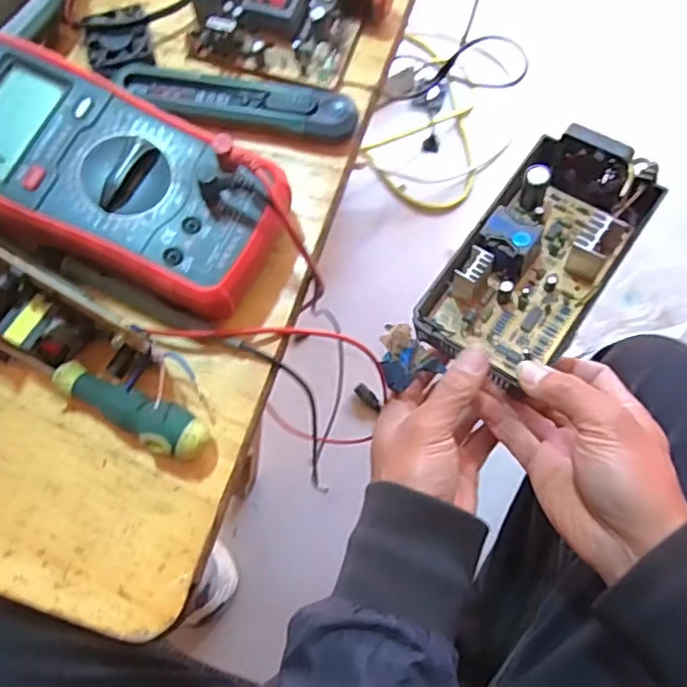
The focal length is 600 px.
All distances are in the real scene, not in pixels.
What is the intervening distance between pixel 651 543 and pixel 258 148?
0.308m

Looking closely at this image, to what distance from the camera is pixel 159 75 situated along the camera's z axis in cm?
36.5

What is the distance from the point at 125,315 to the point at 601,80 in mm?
960

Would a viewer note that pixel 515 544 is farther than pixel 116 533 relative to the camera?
Yes

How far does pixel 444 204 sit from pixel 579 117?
27.1 centimetres

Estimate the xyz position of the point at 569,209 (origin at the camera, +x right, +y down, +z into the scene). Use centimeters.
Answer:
(16.8, -10.0, 44.8)

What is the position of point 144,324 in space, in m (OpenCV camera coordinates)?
(-0.109, -0.010, 0.329)

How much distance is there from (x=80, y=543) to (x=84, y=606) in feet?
0.099

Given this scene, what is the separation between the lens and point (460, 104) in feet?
3.250

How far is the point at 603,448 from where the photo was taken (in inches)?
13.11

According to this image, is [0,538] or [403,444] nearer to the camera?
[0,538]

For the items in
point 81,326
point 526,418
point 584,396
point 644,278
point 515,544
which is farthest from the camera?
point 644,278

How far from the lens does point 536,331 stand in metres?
0.419

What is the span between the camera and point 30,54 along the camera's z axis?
31.8 centimetres

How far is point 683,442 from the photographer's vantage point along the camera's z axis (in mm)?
458

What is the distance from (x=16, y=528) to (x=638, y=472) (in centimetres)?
32.5

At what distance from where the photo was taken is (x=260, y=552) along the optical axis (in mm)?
818

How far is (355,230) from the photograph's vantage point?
0.935 metres

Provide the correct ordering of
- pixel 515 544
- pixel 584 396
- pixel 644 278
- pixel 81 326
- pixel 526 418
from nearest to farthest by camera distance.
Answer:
pixel 81 326 → pixel 584 396 → pixel 526 418 → pixel 515 544 → pixel 644 278

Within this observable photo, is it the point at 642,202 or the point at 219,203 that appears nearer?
the point at 219,203

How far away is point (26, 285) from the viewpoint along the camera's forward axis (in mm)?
290

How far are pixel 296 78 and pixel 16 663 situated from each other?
1.177ft

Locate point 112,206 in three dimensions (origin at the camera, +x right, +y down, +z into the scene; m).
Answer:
(-0.116, -0.069, 0.302)
